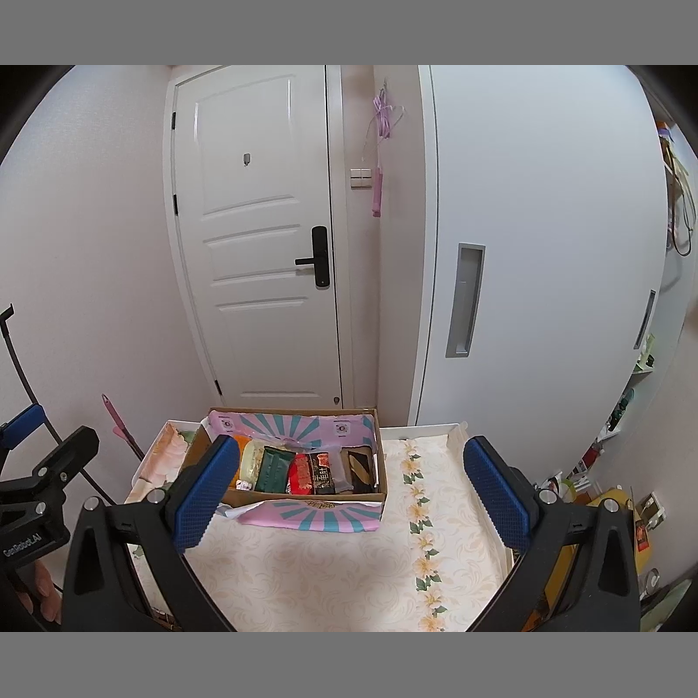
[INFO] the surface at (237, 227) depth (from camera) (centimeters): 102.4
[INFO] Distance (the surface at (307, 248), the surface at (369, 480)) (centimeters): 98.7
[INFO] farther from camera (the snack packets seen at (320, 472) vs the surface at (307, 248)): surface at (307, 248)
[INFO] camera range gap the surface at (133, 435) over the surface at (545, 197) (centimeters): 52.0
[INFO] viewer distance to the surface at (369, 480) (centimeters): 42.6
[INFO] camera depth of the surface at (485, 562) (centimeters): 28.2
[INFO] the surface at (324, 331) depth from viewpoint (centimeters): 130.6
